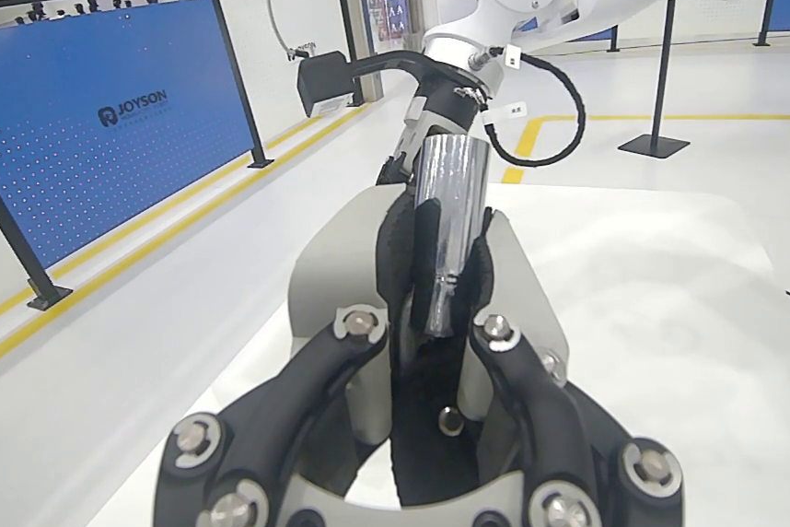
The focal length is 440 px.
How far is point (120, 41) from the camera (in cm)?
206.6
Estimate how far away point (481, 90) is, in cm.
35.9
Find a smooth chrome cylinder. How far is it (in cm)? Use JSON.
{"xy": [452, 162], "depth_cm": 12.0}
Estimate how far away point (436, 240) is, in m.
0.118
